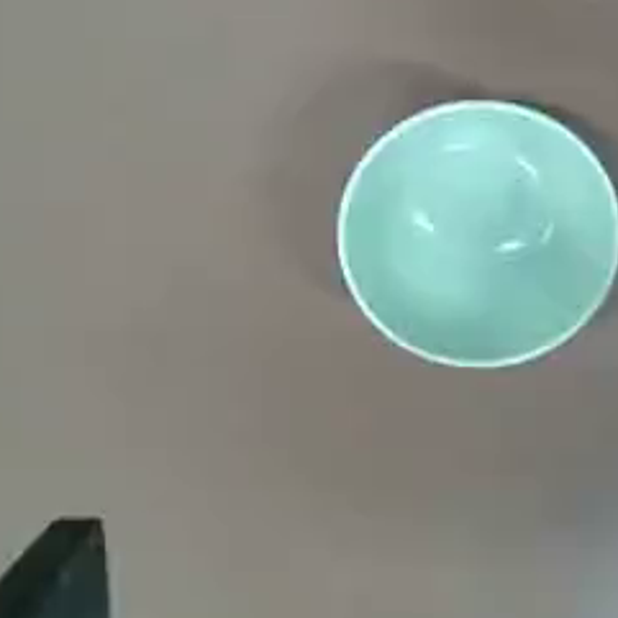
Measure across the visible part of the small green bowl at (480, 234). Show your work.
True size ≈ 11.9 cm
Edge pixels: (479, 101), (479, 367)
Size in pixels = 367 - 101 = 266 px
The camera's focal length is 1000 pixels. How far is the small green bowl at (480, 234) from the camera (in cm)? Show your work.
Depth = focal length × true size / size in pixels = 1000 × 11.9 / 266 = 44.7 cm
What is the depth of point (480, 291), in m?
0.460
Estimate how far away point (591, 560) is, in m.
0.540
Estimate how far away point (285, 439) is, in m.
0.515
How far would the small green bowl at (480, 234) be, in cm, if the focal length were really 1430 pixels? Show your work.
Depth = focal length × true size / size in pixels = 1430 × 11.9 / 266 = 64.0 cm
